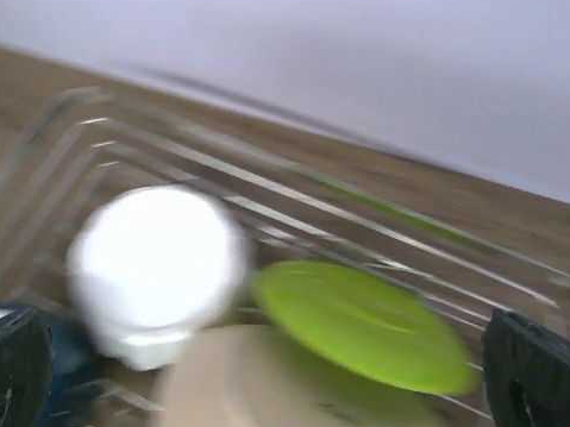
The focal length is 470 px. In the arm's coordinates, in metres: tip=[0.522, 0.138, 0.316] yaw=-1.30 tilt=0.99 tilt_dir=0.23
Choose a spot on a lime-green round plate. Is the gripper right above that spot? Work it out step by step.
Lime-green round plate: pixel (361, 321)
Spot straight below the gripper: (241, 408)
Gap right in the picture ≈ 0.071 m
Gap up in the picture ≈ 0.051 m
Picture right, in the arm's axes = (cos(yaw), sin(yaw)) = (cos(-1.30), sin(-1.30)) = (0.267, -0.964)
Picture up, in the arm's axes = (-sin(yaw), cos(yaw)) = (0.964, 0.267)
Move = gap right × picture right + gap up × picture up = 0.071 × (0.267, -0.964) + 0.051 × (0.964, 0.267) = (0.068, -0.055) m
Goal = tip + move = (0.522, 0.138) + (0.068, -0.055) = (0.590, 0.083) m
Length of the move = √(0.068² + (-0.055)²) = 0.087 m
Lined up (within 0.02 m)? 0.087 ≥ 0.02, so no
